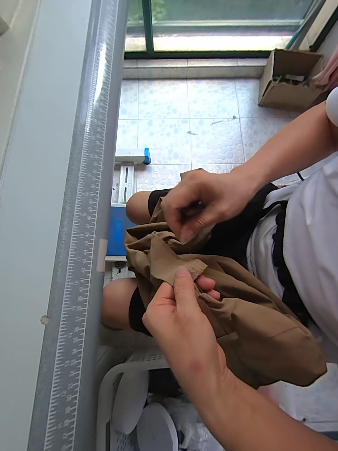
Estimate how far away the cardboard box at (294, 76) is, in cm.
107.0
